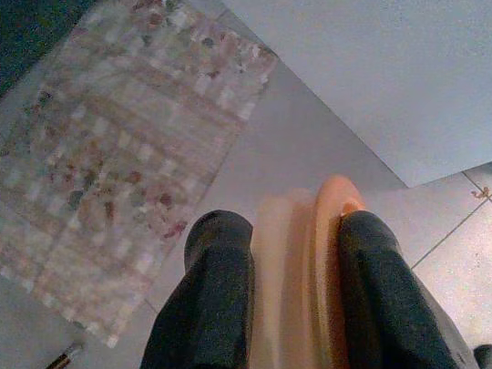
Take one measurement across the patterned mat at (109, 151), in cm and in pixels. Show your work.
True size ≈ 40.9 cm
Edges: (24, 103), (197, 202)
Size in the image = sqrt((197 - 24)^2 + (202 - 103)^2) = 199 px
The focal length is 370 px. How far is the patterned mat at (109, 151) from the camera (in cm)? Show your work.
Depth = focal length * true size / size in the image = 370 * 40.9 / 199 = 76.0 cm
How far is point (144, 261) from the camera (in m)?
0.709
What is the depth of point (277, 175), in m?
0.688
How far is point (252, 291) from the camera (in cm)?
7.3
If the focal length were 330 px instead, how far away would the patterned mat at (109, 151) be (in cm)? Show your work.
Depth = focal length * true size / size in the image = 330 * 40.9 / 199 = 67.8 cm
